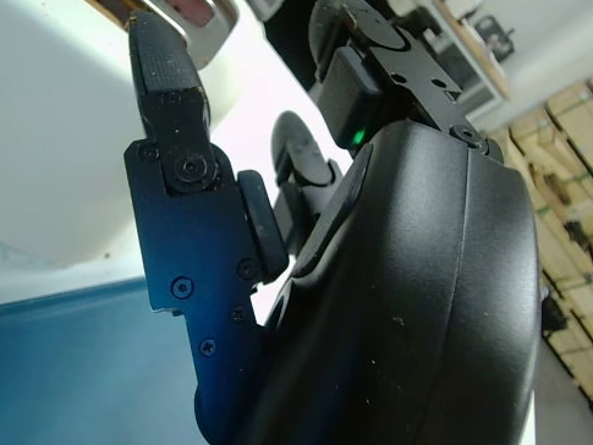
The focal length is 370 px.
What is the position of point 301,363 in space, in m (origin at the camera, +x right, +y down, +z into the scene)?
(0.001, 0.023, 0.061)

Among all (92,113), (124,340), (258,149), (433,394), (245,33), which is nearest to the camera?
(433,394)

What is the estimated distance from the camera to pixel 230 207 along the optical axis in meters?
0.076

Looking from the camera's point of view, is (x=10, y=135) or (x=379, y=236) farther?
(x=10, y=135)

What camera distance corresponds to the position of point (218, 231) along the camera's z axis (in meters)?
0.075

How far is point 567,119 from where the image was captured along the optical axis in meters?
2.526

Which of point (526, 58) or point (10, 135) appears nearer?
point (10, 135)

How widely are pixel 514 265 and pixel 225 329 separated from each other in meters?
0.054

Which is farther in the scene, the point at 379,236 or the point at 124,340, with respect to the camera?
the point at 124,340

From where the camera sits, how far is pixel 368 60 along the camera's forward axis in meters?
0.101

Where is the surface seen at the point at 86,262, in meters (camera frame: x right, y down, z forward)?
(-0.135, 0.026, 0.232)

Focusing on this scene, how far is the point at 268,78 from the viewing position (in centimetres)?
50.8

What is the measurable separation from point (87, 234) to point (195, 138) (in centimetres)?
14.8

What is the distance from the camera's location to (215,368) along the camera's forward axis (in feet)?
0.229

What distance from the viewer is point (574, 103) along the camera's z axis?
2.500m

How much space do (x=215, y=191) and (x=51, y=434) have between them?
186mm

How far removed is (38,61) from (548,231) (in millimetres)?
3173

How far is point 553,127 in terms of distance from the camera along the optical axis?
101.07 inches

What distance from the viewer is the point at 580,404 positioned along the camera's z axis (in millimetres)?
2888

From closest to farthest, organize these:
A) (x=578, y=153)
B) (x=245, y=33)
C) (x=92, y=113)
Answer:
(x=92, y=113) < (x=245, y=33) < (x=578, y=153)

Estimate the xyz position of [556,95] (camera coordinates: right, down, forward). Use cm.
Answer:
(179.1, -87.3, 257.8)

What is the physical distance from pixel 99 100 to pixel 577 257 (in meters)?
3.213

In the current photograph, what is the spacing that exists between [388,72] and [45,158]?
0.133 metres
